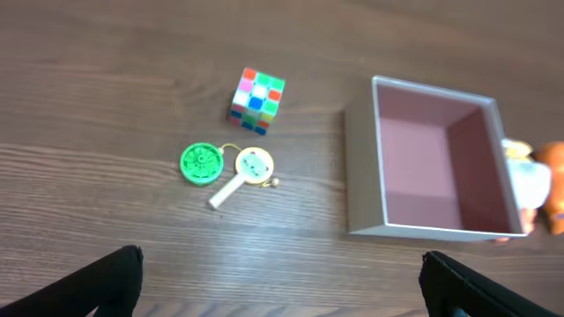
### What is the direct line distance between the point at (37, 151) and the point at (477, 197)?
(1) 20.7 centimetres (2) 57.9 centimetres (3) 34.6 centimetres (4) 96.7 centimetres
(2) 57.9 centimetres

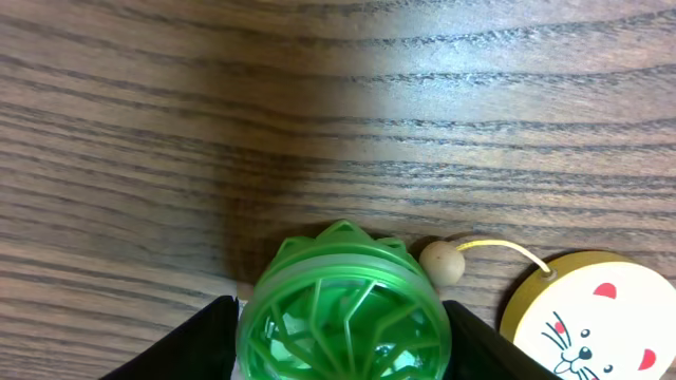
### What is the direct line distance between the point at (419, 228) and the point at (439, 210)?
0.8 centimetres

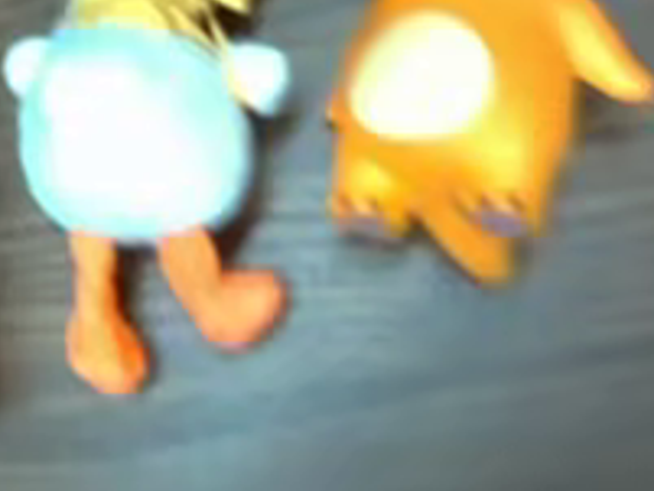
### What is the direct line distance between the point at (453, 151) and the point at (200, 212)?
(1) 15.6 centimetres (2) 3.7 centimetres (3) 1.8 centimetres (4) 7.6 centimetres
(4) 7.6 centimetres

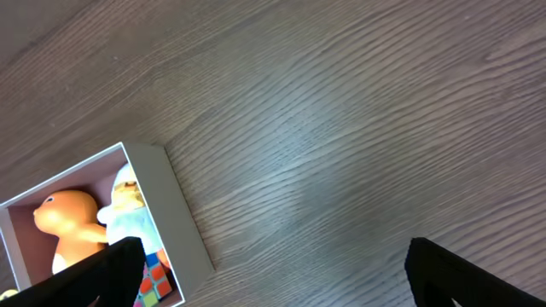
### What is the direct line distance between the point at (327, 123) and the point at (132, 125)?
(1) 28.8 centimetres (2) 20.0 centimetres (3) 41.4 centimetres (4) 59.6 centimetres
(1) 28.8 centimetres

